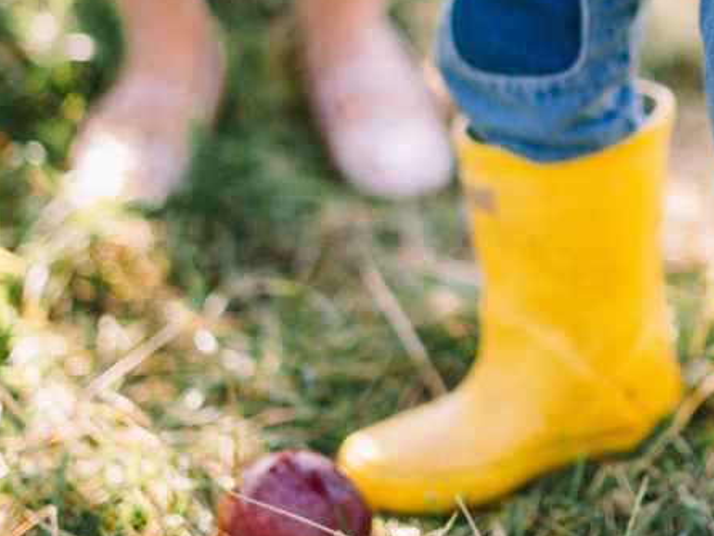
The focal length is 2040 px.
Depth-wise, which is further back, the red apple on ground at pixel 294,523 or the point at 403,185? the point at 403,185
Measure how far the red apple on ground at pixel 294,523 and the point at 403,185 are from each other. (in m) 0.37 m
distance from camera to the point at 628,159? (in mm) 937 mm
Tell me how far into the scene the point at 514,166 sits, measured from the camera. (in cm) 93 cm
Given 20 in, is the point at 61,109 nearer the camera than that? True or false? false
